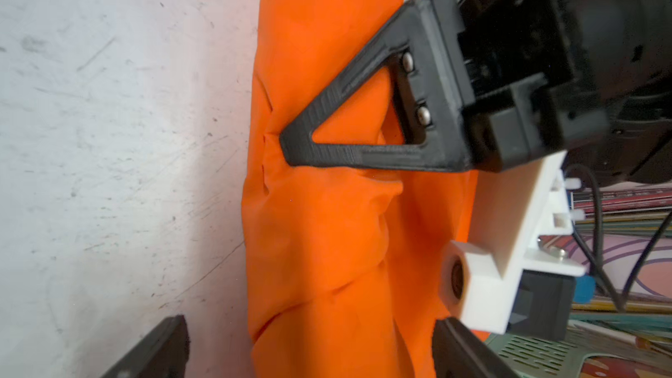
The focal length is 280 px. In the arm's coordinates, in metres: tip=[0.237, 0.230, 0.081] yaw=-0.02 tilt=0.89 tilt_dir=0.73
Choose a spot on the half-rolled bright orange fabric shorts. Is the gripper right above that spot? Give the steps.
Half-rolled bright orange fabric shorts: at (320, 255)
Going straight down, the gripper lands at: (249, 297)
Gap right in the image ≈ 0.015 m
Gap up in the image ≈ 0.021 m
Image right, in the arm's axes = (cos(yaw), sin(yaw)) = (cos(-0.02), sin(-0.02)) = (1.000, -0.020)
Image up, in the arm's axes = (-sin(yaw), cos(yaw)) = (0.020, 1.000)
Move = gap right × image right + gap up × image up = 0.015 × (1.000, -0.020) + 0.021 × (0.020, 1.000) = (0.015, 0.021) m
Target = tip + move = (0.237, 0.230) + (0.015, 0.021) = (0.252, 0.251) m
Distance to move = √(0.015² + 0.021²) = 0.026 m
Lined up (within 0.02 m)? 0.026 ≥ 0.02, so no
